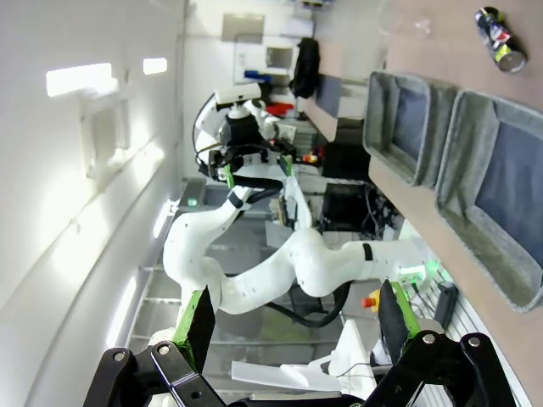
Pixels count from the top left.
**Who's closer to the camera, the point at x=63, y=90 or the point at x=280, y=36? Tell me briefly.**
The point at x=63, y=90 is nearer.

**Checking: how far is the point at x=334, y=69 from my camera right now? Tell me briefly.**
It's roughly 1.70m from the lens.

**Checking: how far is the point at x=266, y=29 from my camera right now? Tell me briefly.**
The camera is 5.04m from the point at x=266, y=29.

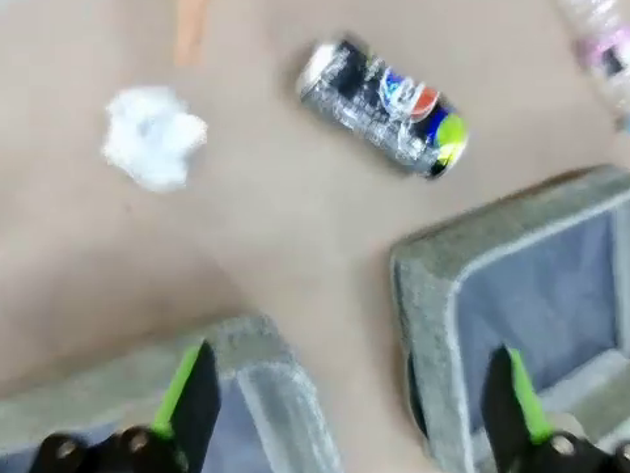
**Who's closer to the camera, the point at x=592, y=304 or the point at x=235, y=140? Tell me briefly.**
The point at x=235, y=140 is nearer.

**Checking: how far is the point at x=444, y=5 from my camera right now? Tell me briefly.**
It's roughly 0.34m from the lens.

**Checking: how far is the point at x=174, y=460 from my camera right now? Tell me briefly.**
The camera is 0.09m from the point at x=174, y=460.

